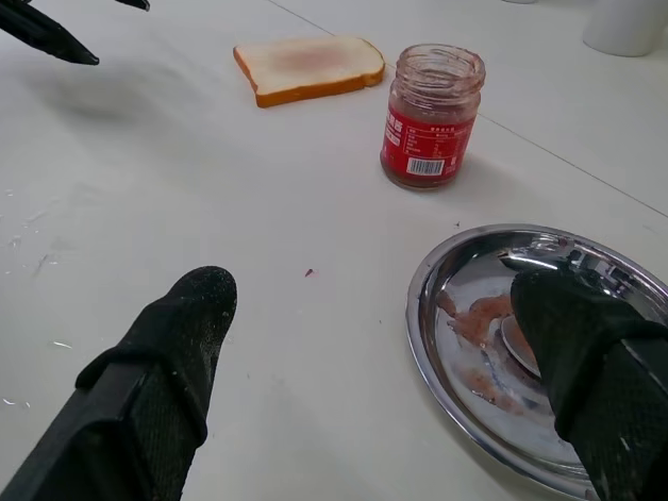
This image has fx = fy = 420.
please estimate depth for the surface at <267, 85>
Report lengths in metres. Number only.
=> 0.388
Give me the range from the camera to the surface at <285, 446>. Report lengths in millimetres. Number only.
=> 188
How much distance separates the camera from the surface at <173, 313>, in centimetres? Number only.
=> 7.6
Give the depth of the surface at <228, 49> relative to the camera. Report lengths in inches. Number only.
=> 18.0
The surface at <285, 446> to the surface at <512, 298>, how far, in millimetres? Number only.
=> 130
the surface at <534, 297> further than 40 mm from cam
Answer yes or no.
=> Yes.
